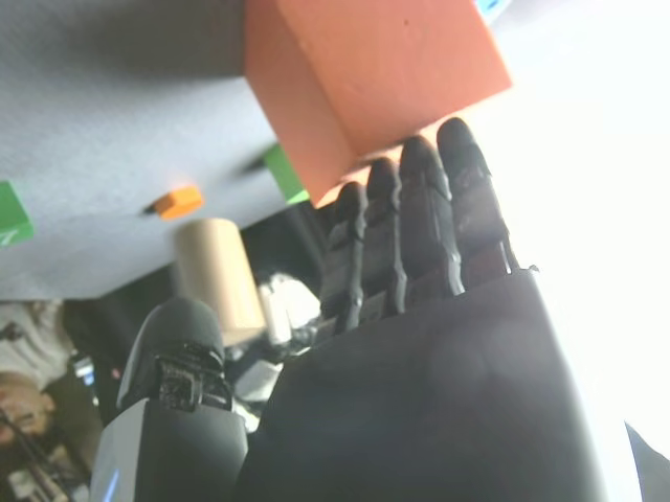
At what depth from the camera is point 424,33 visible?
16.7 centimetres

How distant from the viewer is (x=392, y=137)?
155mm

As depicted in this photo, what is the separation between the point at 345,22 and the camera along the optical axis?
15.6 cm

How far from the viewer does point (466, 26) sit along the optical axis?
0.175m

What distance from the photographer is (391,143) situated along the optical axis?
0.154 m

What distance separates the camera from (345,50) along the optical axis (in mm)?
154

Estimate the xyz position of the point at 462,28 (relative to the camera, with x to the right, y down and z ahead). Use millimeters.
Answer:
(53, -121, 174)

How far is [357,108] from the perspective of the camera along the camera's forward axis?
0.152m

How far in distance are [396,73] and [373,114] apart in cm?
2.5

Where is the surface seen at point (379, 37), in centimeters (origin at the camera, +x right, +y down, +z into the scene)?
(1.0, -10.7, 16.0)

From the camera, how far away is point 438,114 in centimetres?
16.4

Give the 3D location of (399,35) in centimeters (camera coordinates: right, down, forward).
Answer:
(1.9, -11.0, 16.3)

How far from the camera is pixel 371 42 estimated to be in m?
0.158
